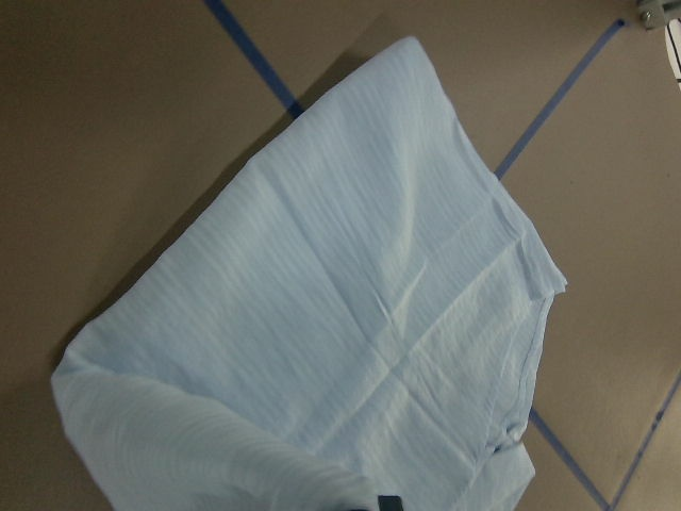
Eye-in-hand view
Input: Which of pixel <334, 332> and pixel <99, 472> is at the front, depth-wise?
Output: Pixel <99, 472> is the nearer one.
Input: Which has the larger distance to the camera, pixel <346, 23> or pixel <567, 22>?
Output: Pixel <567, 22> lies farther out.
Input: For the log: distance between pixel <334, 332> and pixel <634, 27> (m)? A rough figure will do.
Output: Just about 0.48 m.
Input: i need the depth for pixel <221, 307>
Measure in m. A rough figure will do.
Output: Roughly 0.29 m.
